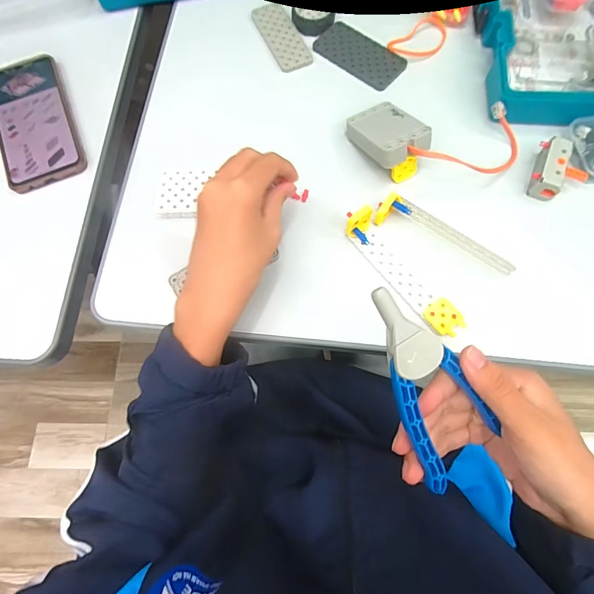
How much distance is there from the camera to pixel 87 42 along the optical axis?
0.439 metres

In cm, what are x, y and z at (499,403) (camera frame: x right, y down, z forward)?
(11.9, 6.2, 22.1)

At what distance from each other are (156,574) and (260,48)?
49.3cm

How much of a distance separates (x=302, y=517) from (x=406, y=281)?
0.212 meters

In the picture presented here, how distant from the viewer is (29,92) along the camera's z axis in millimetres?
405

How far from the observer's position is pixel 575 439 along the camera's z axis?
8.65 inches

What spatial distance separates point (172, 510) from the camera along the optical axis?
287 mm

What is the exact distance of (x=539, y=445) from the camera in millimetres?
213

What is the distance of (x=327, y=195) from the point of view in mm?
372

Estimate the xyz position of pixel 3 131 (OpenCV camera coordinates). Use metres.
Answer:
(-0.298, -0.168, 0.385)

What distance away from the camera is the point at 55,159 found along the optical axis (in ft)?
1.236

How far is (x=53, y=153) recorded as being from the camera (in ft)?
1.244

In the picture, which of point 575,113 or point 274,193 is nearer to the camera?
point 274,193

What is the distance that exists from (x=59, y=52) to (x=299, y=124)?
0.971 ft

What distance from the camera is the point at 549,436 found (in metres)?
0.213

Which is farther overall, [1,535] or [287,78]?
[1,535]

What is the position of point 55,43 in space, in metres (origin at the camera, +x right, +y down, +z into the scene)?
(-0.280, -0.293, 0.438)

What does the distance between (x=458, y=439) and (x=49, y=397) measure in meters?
0.983

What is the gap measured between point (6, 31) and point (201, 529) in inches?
22.27

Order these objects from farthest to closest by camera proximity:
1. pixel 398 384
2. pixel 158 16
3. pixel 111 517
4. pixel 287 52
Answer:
pixel 158 16 > pixel 287 52 > pixel 111 517 > pixel 398 384

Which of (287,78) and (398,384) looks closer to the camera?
(398,384)

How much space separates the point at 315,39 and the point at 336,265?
27.2 cm

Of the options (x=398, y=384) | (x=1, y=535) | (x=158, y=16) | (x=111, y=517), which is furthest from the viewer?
(x=1, y=535)
